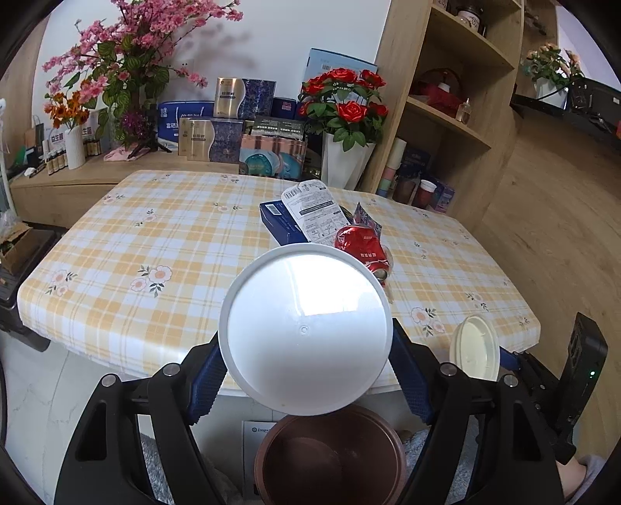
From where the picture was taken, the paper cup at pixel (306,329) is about 9.4 cm away.
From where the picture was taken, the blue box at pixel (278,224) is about 40.9 cm away.
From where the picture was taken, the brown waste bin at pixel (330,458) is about 43.4 cm away.
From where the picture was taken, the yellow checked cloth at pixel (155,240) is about 36.6 cm away.
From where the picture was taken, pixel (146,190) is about 49.3 cm away.
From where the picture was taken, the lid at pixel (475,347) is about 19.5 cm away.
